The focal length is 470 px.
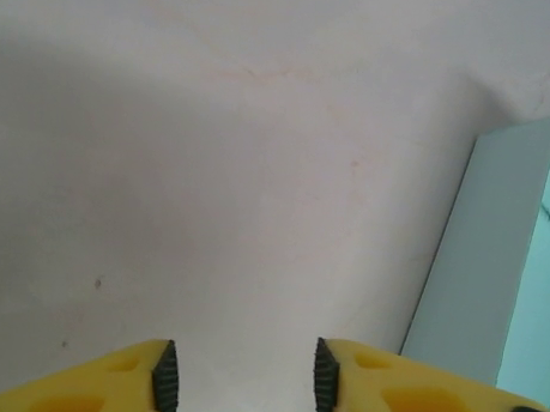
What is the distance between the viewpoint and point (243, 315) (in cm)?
14.4

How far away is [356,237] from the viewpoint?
0.17 m

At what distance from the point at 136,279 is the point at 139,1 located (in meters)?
0.08

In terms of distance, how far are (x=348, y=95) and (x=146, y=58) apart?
78 millimetres

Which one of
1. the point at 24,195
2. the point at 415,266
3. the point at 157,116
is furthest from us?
the point at 415,266

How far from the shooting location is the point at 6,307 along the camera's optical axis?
10.8 cm

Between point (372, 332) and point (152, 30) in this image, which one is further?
point (372, 332)

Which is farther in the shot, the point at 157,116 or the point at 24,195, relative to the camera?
the point at 157,116

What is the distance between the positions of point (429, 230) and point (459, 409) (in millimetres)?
132

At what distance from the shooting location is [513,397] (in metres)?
0.07

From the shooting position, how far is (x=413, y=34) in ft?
0.66

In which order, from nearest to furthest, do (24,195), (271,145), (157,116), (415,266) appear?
(24,195) → (157,116) → (271,145) → (415,266)

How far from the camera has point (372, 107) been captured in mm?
184

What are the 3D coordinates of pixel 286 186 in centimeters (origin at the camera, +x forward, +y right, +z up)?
(15.7, 0.4, 0.7)

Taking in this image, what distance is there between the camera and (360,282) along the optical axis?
171mm

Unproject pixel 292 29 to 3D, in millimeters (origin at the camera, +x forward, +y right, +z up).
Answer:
(165, 6, 62)

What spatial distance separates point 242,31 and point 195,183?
5.4cm

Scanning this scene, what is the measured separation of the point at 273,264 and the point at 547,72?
0.21 meters

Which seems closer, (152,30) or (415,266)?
(152,30)

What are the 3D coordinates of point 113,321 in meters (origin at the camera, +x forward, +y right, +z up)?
(0.122, -0.042, -0.030)

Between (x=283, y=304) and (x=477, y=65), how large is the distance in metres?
0.15

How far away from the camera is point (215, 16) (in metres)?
0.15

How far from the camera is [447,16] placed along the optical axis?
0.711 ft
